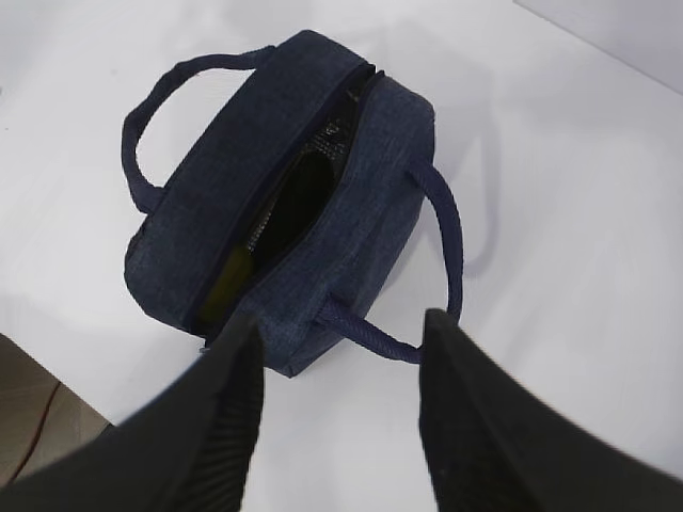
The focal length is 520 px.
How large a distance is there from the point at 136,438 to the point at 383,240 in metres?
0.28

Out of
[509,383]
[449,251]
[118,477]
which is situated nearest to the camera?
[118,477]

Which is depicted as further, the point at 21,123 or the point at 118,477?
the point at 21,123

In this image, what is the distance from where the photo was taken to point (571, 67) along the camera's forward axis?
21.53 inches

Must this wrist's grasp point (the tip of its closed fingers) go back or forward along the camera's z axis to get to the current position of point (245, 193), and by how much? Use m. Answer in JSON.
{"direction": "forward", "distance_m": 0.192}

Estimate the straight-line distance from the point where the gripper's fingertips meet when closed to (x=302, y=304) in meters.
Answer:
0.19

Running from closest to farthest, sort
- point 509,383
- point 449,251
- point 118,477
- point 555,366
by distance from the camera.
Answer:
point 118,477 → point 509,383 → point 449,251 → point 555,366

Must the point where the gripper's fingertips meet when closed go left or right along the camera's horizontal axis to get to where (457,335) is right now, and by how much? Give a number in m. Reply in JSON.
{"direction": "right", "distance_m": 0.023}

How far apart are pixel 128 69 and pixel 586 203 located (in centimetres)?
48.6

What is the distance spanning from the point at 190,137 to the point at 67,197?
134mm

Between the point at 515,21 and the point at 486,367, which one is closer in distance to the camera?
the point at 486,367

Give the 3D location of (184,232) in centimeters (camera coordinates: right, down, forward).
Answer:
(-9.5, -0.3, 31.2)

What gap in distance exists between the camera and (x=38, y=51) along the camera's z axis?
565 mm

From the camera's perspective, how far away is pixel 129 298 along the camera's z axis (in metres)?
0.50

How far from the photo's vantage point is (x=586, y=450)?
6.8 cm

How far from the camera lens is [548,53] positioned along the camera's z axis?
55.1 centimetres

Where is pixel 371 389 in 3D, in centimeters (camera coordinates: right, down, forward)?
(2.5, 13.8, 47.2)

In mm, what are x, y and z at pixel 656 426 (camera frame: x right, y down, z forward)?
(272, 165, 459)

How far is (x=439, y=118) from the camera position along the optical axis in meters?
0.54

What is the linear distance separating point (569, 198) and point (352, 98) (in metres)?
0.28

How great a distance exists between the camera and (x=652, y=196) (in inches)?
20.12

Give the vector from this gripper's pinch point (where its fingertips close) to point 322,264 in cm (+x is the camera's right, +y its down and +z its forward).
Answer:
(-1.1, -0.9, 18.8)

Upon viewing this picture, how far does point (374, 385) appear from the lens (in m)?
0.47

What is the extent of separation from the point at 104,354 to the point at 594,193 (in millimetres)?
490

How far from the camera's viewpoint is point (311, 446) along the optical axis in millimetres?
462

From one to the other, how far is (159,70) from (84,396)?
1.086 ft

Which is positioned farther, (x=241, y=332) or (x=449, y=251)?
(x=449, y=251)
